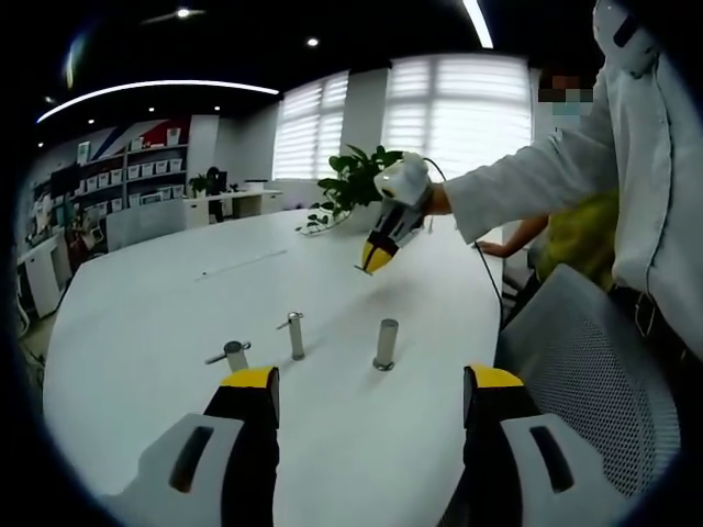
Please tell me the depth of the potted plant seen at x=349, y=181 as seen from the camera. I need it in cm. -> 86.5
How far away does the surface at x=204, y=215 sit from the point where this was shot (cm)? -> 222.1
If I'm looking through this camera, how far away is the surface at x=259, y=145 (cm)? -> 390.5
How far is the surface at x=259, y=145 located from the potted plant seen at x=349, y=181 (cm)? -> 431.0
The surface at x=423, y=461 and the surface at x=367, y=262: how much farther off is the second one (cm)? -> 23.3
Find the distance between the surface at x=533, y=388 and the camera. I need it in cm. -> 19.1
